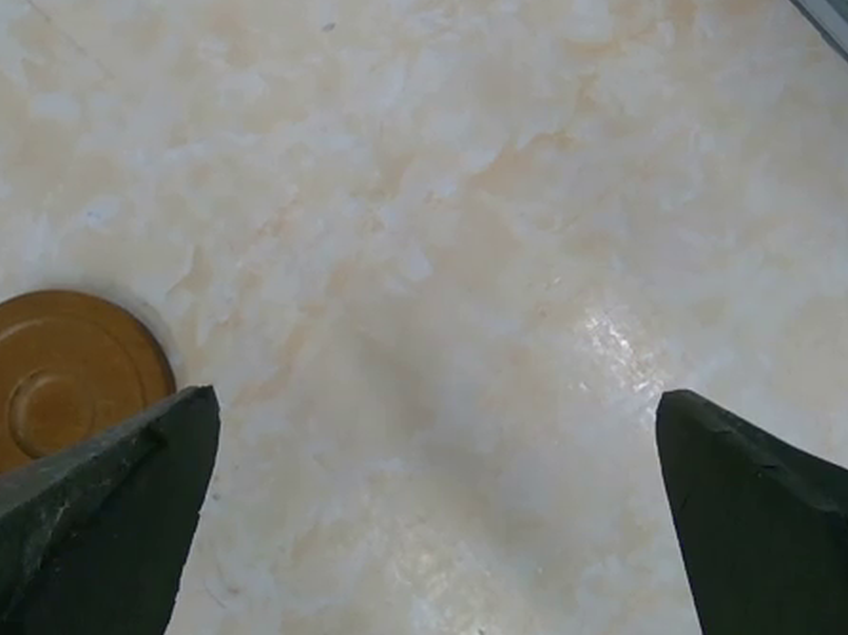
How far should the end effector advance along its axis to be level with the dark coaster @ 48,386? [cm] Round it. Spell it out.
ten centimetres

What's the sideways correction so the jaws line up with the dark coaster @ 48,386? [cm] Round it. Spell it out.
left: seventeen centimetres

